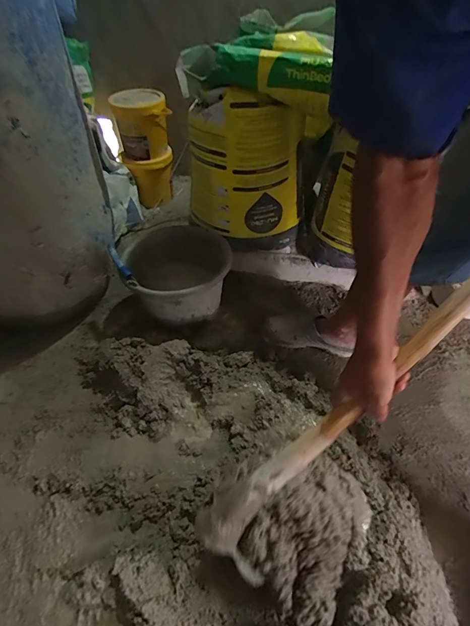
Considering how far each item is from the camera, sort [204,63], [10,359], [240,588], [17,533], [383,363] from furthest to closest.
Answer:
[10,359]
[204,63]
[17,533]
[240,588]
[383,363]

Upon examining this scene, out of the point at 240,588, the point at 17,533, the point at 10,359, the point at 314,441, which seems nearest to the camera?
the point at 314,441

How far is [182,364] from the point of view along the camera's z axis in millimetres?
852

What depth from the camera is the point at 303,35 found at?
32.59 inches

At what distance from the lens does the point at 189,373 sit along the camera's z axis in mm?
845

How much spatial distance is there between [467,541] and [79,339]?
3.147 feet

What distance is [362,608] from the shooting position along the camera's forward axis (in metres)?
0.543

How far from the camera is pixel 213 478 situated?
696 millimetres

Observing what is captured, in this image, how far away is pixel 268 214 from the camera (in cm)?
95.7

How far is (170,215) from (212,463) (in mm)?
1022

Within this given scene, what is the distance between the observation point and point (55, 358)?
3.079ft

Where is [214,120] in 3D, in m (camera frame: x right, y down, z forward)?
(-0.047, -0.429, 0.812)

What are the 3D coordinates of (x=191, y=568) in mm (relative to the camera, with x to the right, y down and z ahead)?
(-75, 439, 626)

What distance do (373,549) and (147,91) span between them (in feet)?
4.889

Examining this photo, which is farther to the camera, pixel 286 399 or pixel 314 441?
pixel 286 399

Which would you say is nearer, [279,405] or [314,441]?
[314,441]

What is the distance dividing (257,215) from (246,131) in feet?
0.692

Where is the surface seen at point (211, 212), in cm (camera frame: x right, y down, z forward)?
(-6.1, -26.2, 95.6)

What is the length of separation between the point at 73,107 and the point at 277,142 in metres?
0.450

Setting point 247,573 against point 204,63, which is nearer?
point 247,573

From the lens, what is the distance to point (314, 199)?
1.334m

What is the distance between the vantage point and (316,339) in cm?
93.3

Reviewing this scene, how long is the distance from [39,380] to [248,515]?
0.635 m
